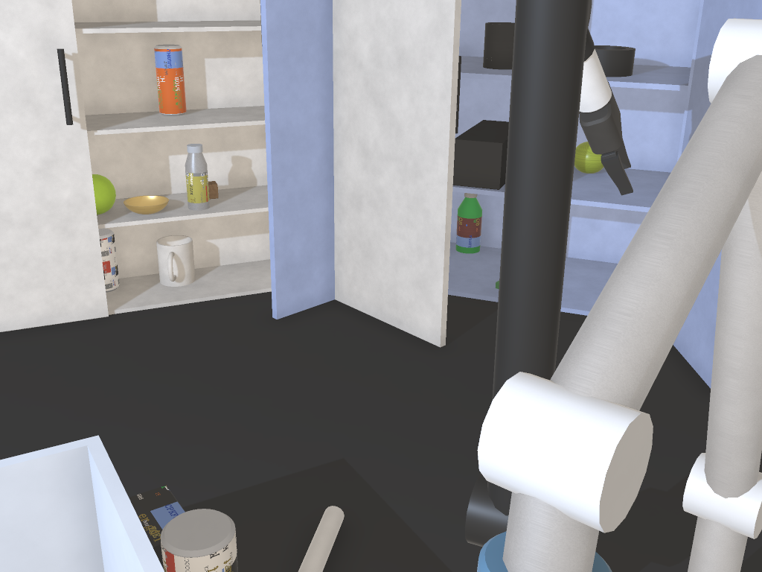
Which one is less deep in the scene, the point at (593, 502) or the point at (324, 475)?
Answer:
The point at (593, 502).
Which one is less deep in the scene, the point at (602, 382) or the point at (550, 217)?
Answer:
The point at (602, 382).
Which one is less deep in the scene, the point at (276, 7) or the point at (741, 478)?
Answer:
The point at (741, 478).
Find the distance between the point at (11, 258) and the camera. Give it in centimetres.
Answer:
147.5 centimetres.
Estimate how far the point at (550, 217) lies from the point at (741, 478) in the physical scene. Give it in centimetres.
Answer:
33.3 centimetres.
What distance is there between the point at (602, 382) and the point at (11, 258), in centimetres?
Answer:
132.2 centimetres.
